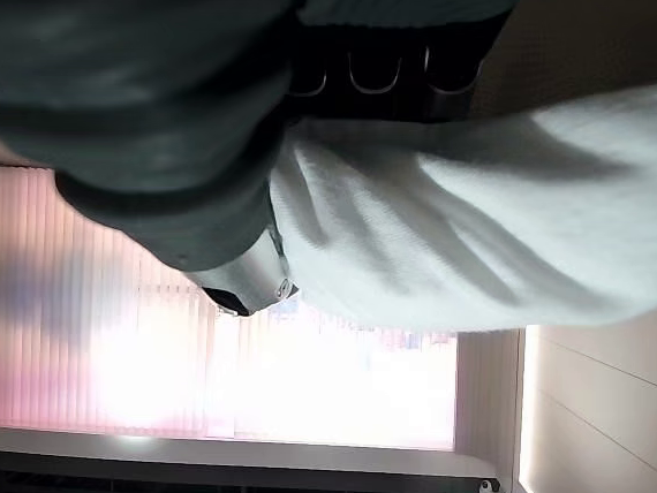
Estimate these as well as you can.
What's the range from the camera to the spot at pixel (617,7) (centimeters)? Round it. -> 13 centimeters
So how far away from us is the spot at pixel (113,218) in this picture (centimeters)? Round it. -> 9 centimeters
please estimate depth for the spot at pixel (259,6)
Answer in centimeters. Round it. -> 7 centimeters
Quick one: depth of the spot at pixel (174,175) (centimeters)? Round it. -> 8 centimeters
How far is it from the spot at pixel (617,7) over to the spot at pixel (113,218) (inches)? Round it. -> 7 inches
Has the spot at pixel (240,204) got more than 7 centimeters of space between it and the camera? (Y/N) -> Y
